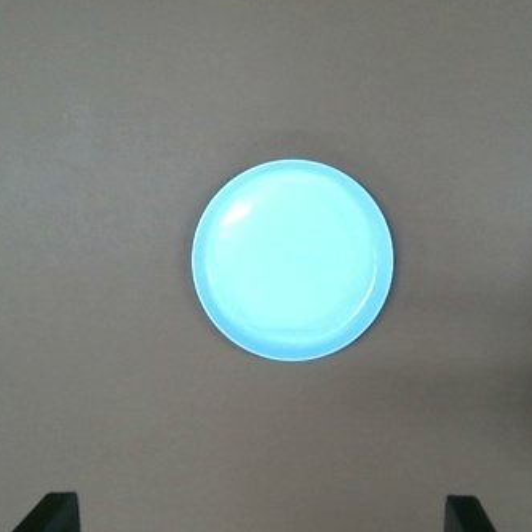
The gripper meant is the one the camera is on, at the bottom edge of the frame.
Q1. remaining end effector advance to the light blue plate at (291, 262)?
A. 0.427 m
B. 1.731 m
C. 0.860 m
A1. A

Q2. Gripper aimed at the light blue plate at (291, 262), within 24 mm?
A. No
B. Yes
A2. A

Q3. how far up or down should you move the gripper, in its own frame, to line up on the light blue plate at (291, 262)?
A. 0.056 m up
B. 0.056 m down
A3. A

